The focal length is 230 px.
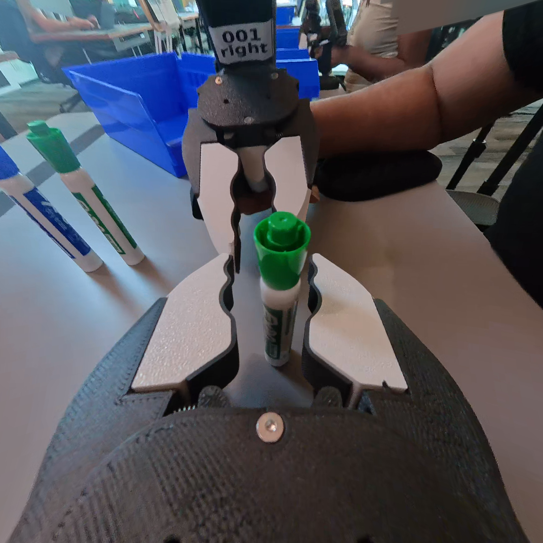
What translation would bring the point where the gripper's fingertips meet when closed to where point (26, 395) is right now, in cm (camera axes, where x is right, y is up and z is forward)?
(-16.4, -9.2, 0.8)

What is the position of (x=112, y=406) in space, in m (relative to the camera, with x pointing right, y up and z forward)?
(-0.040, -0.034, 0.057)

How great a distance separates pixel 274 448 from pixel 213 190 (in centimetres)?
14.5

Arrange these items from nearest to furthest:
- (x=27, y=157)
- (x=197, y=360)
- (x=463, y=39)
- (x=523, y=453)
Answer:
1. (x=197, y=360)
2. (x=523, y=453)
3. (x=463, y=39)
4. (x=27, y=157)

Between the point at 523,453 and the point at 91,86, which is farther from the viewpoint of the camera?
the point at 91,86

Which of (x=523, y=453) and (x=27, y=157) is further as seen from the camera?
(x=27, y=157)

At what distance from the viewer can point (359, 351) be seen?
0.07 m

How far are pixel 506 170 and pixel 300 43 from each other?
69.2cm

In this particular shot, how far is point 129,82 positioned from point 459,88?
543mm

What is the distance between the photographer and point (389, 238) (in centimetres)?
24.1

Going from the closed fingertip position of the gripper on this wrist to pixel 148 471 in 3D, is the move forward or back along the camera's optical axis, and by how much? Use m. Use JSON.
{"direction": "back", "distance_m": 0.101}

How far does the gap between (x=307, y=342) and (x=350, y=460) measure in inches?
1.28

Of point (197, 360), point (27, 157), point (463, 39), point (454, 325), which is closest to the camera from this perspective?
point (197, 360)

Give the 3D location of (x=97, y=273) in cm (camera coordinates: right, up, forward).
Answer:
(-16.9, -0.2, 22.1)

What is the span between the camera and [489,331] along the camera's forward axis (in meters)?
0.17

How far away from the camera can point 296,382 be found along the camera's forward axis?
0.504 ft

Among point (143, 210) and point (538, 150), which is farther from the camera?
point (143, 210)

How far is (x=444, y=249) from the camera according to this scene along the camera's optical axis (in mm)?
227

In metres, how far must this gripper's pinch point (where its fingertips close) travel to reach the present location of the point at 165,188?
0.25

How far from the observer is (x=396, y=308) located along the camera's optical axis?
0.19 meters

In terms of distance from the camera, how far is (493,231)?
0.23m

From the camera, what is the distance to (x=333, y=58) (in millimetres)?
751

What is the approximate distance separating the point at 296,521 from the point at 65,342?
21.4 cm

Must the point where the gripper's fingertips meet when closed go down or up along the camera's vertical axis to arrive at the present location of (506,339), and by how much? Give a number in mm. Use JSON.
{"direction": "down", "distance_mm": 59}

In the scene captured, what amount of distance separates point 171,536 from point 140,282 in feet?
0.68

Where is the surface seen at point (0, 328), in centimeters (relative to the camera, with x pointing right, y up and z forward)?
(-22.1, -4.6, 18.5)

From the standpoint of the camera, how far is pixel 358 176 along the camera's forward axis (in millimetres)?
285
